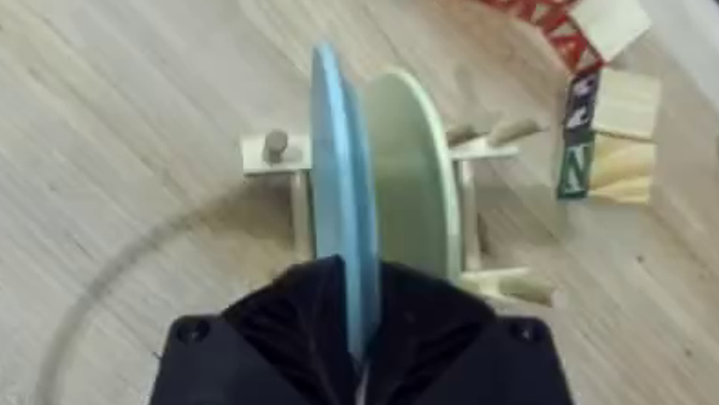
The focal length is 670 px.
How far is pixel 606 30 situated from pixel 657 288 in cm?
12.9

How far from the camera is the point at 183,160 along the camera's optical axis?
0.301 meters

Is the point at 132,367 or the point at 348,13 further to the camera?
the point at 348,13

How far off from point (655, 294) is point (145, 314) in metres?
0.245

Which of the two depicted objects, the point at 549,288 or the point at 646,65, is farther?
the point at 646,65

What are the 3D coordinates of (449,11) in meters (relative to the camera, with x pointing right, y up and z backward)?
(0.043, 0.090, -0.324)

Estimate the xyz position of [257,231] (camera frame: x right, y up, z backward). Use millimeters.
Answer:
(-47, -13, -304)

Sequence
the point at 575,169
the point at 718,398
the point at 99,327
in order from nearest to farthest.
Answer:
1. the point at 99,327
2. the point at 575,169
3. the point at 718,398

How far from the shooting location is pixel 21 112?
292 mm

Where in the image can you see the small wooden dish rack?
(493,286)

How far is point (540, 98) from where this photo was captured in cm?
32.8

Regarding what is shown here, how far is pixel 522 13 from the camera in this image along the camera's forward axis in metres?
0.321

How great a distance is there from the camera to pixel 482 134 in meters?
0.313

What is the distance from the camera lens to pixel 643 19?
0.306 m

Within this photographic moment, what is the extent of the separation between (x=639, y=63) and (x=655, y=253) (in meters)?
0.095

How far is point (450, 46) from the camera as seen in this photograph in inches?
12.72

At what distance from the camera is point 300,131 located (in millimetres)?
310

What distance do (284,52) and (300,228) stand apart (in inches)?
3.21
